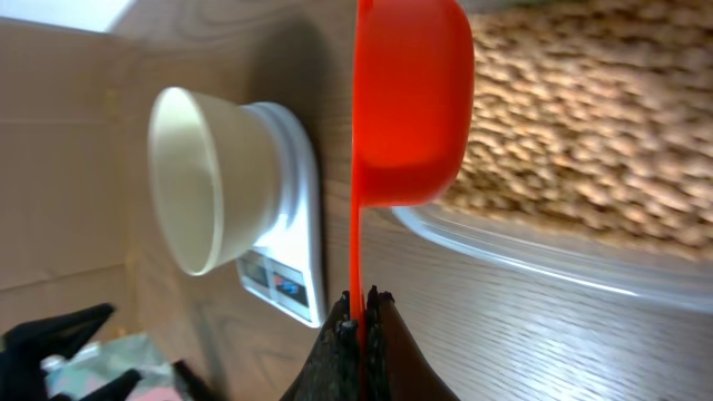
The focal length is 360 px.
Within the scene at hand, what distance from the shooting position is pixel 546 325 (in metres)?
0.207

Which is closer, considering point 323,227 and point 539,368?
point 539,368

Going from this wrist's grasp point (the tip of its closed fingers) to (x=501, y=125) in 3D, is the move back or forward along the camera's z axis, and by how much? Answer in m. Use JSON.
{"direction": "forward", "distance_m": 0.064}

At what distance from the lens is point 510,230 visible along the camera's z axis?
0.507 feet

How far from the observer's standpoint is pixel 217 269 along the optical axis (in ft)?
1.797

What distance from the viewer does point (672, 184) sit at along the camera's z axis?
12.4cm

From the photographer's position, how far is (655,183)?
0.127 metres

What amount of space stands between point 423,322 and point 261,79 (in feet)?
0.970

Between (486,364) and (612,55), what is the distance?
0.642 feet

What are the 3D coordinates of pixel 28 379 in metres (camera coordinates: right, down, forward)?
(-0.299, 0.166, 0.331)

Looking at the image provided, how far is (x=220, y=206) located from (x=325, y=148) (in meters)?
0.108

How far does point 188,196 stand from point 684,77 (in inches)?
15.71

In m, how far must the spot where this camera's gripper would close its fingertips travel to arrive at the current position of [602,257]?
0.097

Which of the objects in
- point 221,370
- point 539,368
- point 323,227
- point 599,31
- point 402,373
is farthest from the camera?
point 221,370

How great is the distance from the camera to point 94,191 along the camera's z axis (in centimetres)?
92.2

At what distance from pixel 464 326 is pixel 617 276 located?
5.60 inches

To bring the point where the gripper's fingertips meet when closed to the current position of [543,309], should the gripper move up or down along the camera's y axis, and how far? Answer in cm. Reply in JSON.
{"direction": "down", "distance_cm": 2.9}

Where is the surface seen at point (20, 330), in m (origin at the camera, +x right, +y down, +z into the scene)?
(-0.320, 0.127, 0.345)

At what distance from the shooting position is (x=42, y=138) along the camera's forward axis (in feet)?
2.761

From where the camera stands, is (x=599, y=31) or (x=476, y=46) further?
(x=476, y=46)

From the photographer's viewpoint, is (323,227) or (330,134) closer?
(330,134)

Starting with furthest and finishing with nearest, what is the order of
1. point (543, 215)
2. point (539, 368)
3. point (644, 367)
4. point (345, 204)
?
point (345, 204)
point (539, 368)
point (644, 367)
point (543, 215)

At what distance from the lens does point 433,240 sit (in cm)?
16.8

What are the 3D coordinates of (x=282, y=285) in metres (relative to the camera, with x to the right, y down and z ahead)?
(-0.074, 0.091, 0.380)

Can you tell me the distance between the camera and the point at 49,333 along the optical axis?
355mm

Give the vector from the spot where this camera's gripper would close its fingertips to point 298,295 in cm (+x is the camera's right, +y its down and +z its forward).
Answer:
(-5.4, 6.2, 26.5)

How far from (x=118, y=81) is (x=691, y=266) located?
3.327 ft
